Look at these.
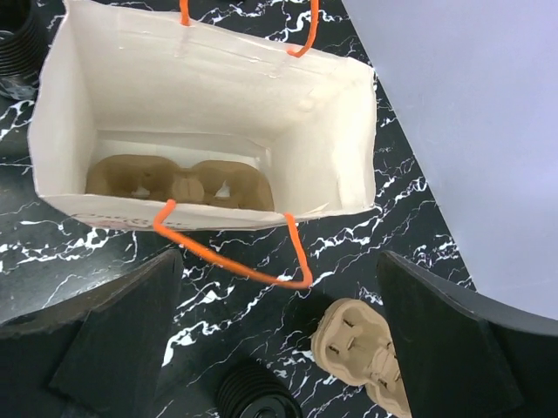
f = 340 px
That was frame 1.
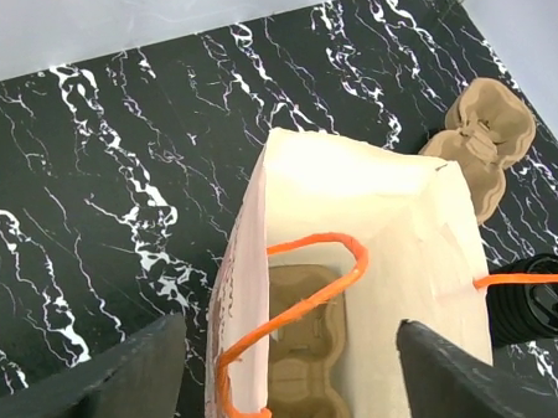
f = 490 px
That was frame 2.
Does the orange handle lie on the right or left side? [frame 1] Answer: Left.
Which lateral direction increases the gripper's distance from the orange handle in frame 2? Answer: Left.
